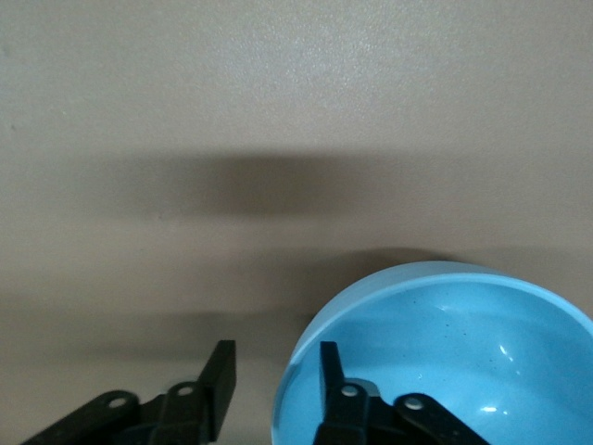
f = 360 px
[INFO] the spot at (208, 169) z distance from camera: 16.4cm
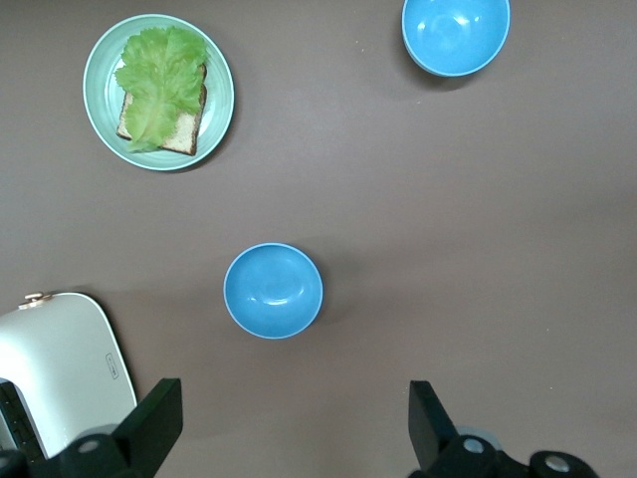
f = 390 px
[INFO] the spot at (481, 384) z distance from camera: 60.4cm
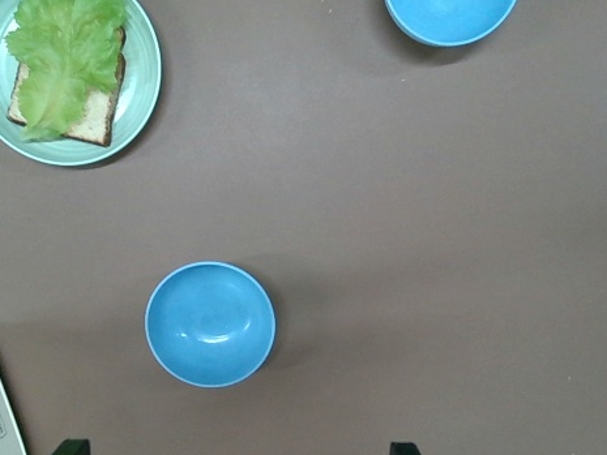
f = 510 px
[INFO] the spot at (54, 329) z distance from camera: 55.4cm
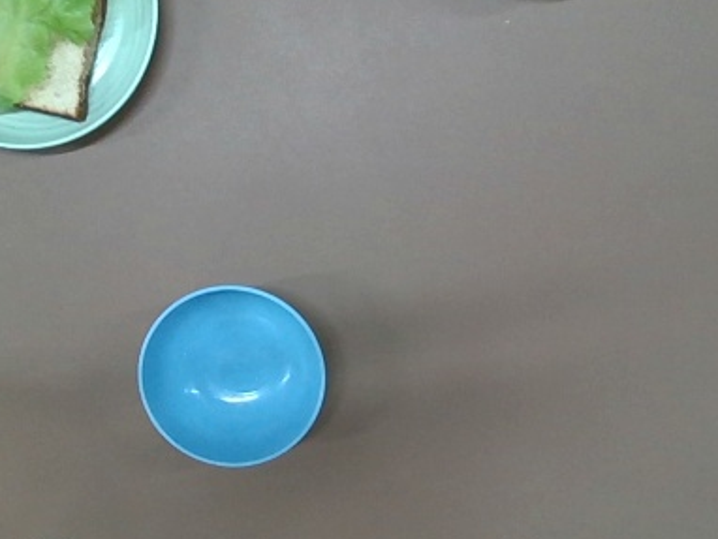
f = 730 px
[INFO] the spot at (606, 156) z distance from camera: 56.3cm
